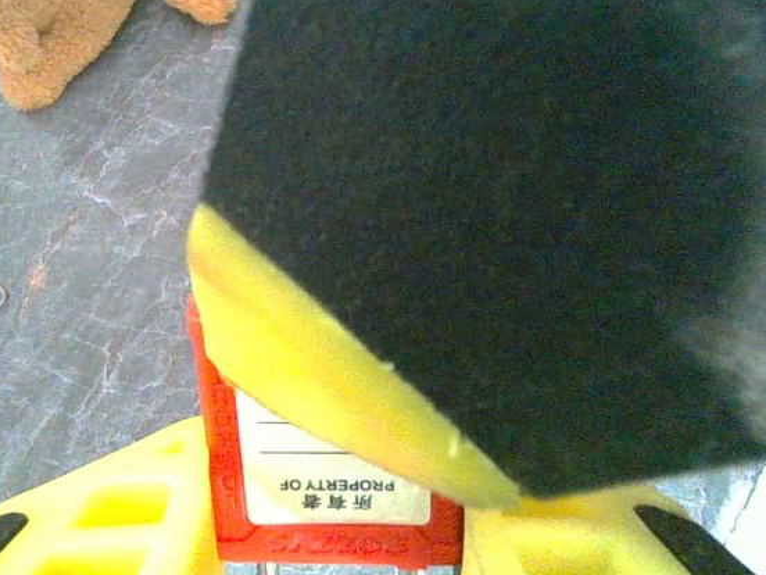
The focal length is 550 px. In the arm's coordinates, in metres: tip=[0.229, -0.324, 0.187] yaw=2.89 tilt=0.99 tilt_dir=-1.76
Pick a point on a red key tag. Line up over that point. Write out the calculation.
Red key tag: pixel (330, 492)
Going straight down, the gripper lands at: (344, 445)
Offset right in the picture ≈ 0.000 m
Offset up in the picture ≈ -0.009 m
Picture right, in the arm's axes = (cos(yaw), sin(yaw)) = (cos(2.89), sin(2.89)) = (-0.969, 0.249)
Picture up, in the arm's axes = (-sin(yaw), cos(yaw)) = (-0.249, -0.969)
Move = offset right × picture right + offset up × picture up = 0.000 × (-0.969, 0.249) + (-0.009) × (-0.249, -0.969) = (0.002, 0.009) m
Target = tip + move = (0.229, -0.324) + (0.002, 0.009) = (0.231, -0.315) m
Length of the move = √(0.002² + 0.009²) = 0.009 m
Lined up before moving (within 0.02 m)? 0.009 < 0.02, so yes
